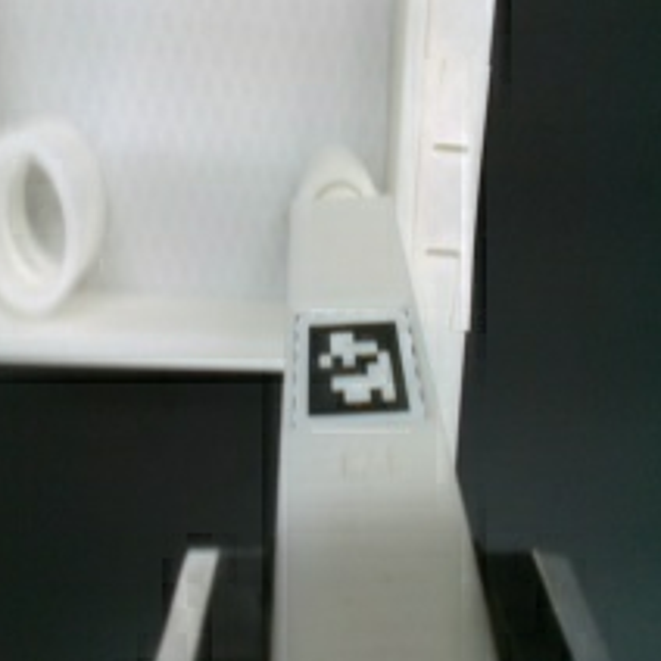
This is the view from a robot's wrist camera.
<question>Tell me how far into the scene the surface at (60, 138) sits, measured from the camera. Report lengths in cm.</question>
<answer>Looks like 17.3 centimeters.</answer>
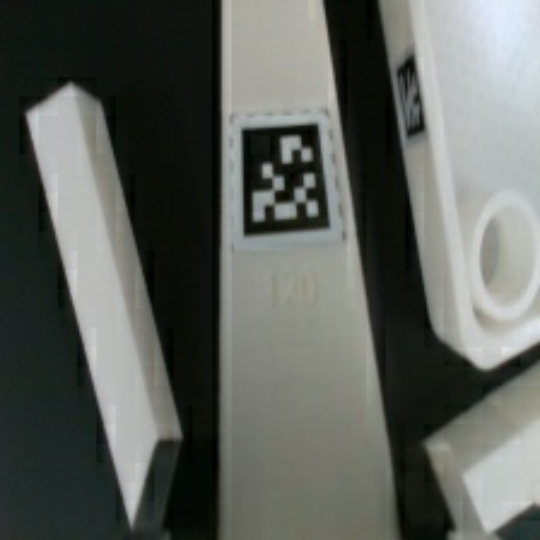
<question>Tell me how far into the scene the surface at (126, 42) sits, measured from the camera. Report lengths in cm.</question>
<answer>Looks like 18.4 centimeters.</answer>
